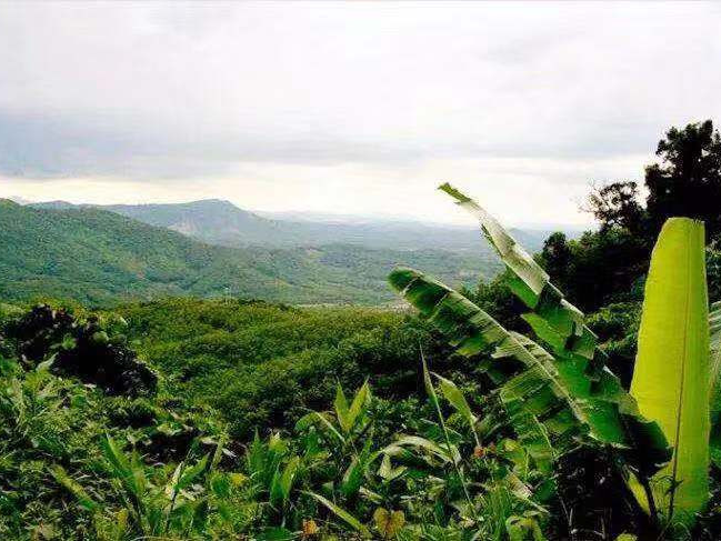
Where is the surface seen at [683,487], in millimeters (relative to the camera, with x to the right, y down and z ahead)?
(1659, 1113, 2727)

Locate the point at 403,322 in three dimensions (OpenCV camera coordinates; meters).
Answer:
(1.07, 1.29, 13.10)

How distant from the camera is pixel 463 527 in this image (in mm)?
2507

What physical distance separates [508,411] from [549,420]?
12.7 inches

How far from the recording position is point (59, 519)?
8.87 ft

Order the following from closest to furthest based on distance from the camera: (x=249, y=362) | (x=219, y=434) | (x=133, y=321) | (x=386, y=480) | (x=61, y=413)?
(x=386, y=480) → (x=61, y=413) → (x=219, y=434) → (x=249, y=362) → (x=133, y=321)

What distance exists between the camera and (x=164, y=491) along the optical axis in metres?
2.84

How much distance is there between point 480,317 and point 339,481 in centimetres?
128

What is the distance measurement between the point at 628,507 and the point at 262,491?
2012 mm

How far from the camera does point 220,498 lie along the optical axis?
2770mm

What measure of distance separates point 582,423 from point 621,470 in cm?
30

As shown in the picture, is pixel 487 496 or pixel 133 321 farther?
pixel 133 321

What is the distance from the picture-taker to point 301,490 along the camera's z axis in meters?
2.85

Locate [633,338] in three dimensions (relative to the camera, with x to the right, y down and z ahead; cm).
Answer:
(294, 73, 572)

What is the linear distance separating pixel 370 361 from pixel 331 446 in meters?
8.23

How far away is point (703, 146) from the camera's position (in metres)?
19.7

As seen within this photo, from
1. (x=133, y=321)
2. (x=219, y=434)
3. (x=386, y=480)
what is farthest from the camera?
(x=133, y=321)

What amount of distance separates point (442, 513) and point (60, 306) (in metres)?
6.03

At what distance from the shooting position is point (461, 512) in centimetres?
269

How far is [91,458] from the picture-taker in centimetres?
329

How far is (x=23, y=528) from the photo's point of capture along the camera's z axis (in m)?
2.62

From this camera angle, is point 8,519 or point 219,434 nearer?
point 8,519

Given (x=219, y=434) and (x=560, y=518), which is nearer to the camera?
(x=560, y=518)
